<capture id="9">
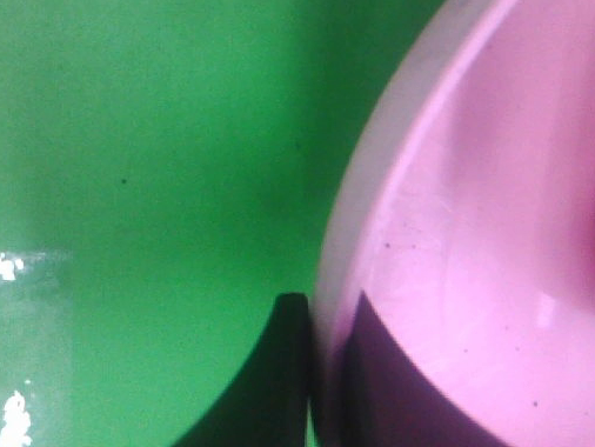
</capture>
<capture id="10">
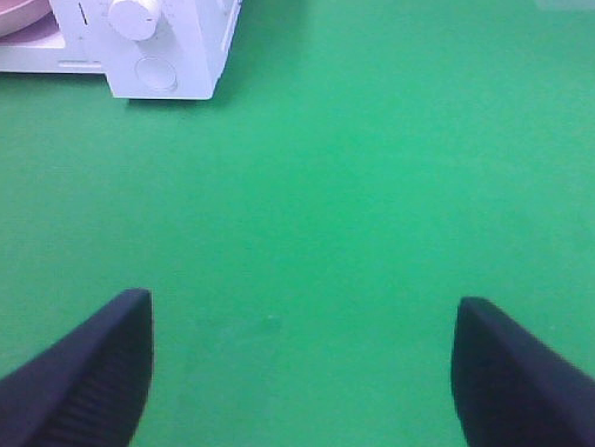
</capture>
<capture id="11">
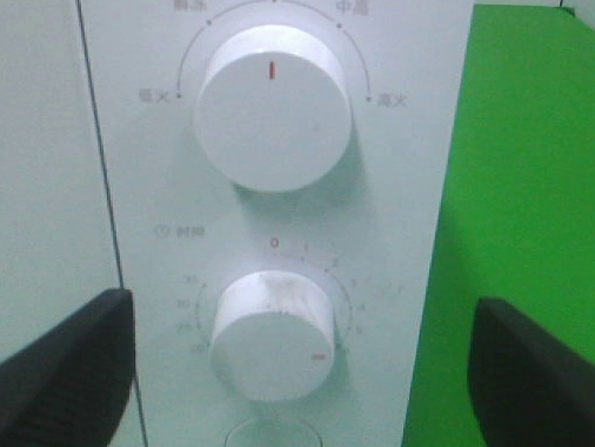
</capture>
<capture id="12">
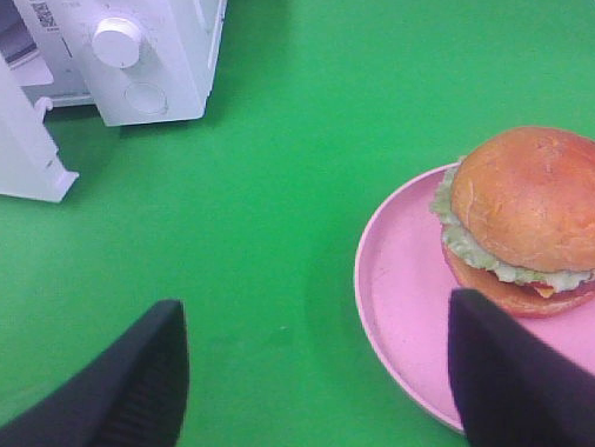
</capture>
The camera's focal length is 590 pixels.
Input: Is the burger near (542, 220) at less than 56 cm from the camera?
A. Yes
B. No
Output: A
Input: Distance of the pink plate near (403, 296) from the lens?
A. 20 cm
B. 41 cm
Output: B
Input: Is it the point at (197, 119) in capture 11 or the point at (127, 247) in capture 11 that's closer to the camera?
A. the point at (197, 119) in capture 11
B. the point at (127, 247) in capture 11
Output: A
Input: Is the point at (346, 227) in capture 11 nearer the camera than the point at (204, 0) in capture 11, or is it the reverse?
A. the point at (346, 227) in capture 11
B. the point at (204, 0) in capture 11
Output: B
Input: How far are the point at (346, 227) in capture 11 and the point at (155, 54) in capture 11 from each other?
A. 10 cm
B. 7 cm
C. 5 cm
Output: B
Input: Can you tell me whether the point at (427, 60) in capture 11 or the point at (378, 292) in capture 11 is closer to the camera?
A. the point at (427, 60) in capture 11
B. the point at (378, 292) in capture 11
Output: A
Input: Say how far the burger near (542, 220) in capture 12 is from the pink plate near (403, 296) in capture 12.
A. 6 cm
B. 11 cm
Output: B
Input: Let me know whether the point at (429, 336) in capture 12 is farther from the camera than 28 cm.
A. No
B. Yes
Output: B
